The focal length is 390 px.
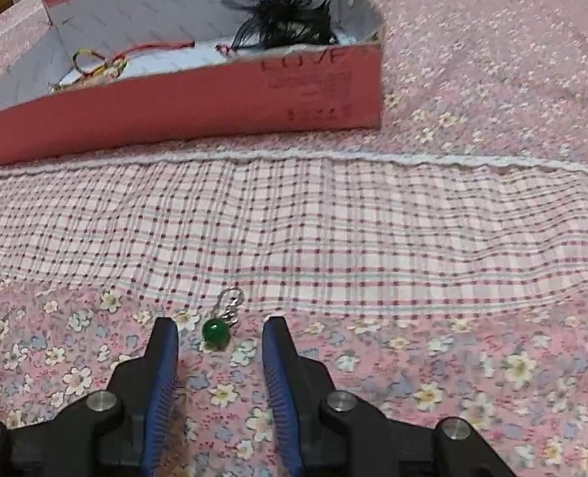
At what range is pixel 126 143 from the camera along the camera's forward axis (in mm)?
213

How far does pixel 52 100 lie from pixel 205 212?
0.118 metres

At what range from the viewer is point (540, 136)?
19.9 cm

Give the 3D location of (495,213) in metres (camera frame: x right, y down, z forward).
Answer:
(0.095, -0.011, 0.165)

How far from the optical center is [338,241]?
16.0 cm

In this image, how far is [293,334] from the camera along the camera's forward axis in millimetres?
135

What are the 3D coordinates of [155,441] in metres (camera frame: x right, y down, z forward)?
(-0.027, 0.044, 0.071)

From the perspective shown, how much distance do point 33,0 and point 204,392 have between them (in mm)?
1002

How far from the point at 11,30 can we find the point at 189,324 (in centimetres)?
71.5

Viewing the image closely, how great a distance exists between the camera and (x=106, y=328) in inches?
5.38

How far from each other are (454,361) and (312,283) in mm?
61

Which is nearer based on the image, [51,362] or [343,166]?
[51,362]

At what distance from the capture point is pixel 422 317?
0.135 metres

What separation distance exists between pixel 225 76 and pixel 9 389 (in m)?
0.175

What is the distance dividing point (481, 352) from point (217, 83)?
0.168 meters

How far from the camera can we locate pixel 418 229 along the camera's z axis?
162 mm

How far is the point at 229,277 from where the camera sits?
15.4 centimetres

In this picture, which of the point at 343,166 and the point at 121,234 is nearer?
the point at 121,234

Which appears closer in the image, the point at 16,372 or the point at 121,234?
the point at 16,372

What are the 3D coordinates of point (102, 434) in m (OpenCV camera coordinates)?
(-0.037, 0.041, 0.066)

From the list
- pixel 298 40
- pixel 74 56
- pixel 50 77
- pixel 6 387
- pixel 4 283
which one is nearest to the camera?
pixel 6 387

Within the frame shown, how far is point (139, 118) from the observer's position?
0.650ft

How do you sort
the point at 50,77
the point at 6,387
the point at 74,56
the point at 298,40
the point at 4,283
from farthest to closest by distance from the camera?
the point at 74,56 → the point at 50,77 → the point at 298,40 → the point at 4,283 → the point at 6,387
